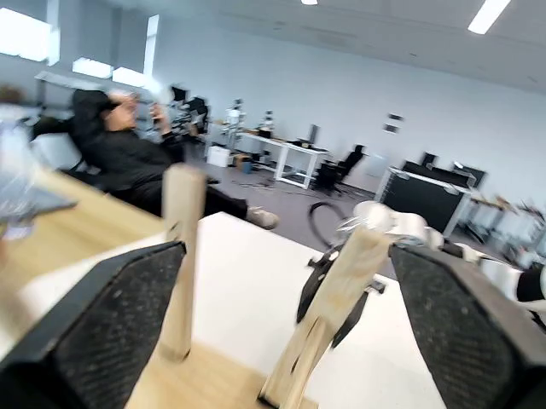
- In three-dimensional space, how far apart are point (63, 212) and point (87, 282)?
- about 71.1 cm
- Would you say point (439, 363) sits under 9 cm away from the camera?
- yep
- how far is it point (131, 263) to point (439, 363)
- about 8.3 cm
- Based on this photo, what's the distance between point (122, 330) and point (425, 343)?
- about 8.0 cm
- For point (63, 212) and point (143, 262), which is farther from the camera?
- point (63, 212)
